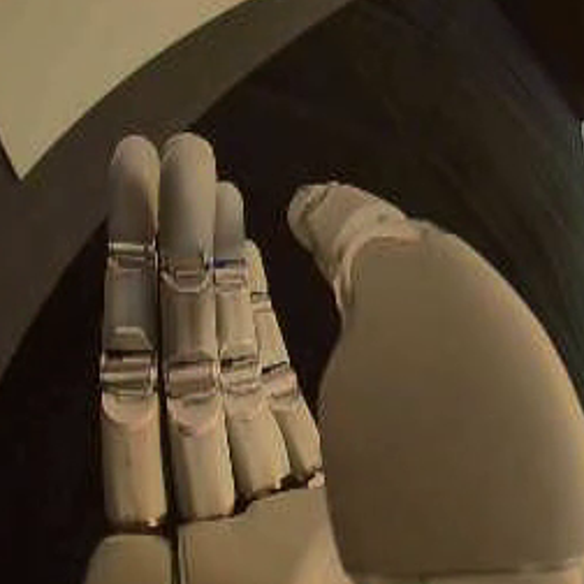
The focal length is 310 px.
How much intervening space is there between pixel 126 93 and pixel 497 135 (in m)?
1.606

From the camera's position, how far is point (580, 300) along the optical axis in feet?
4.314

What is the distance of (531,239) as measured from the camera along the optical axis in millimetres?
1183

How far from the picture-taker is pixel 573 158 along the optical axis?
176.5 centimetres

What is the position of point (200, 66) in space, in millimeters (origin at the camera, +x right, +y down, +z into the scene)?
(-100, -187, 290)

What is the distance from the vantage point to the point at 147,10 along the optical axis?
0.168 metres

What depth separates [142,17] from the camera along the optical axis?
0.169 m

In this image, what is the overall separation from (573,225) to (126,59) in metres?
2.327

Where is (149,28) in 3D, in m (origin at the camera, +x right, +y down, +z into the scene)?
(-0.106, -0.148, 0.183)

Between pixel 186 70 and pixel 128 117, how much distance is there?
0.072 meters

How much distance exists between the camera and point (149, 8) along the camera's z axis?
0.169m

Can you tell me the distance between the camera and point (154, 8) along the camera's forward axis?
17.2cm

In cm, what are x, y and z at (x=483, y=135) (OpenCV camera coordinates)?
(85.9, -59.0, 118.8)

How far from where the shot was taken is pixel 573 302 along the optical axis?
126.7 cm

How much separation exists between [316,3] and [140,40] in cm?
33.7

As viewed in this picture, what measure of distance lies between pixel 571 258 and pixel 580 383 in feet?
2.015

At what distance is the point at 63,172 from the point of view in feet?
0.681
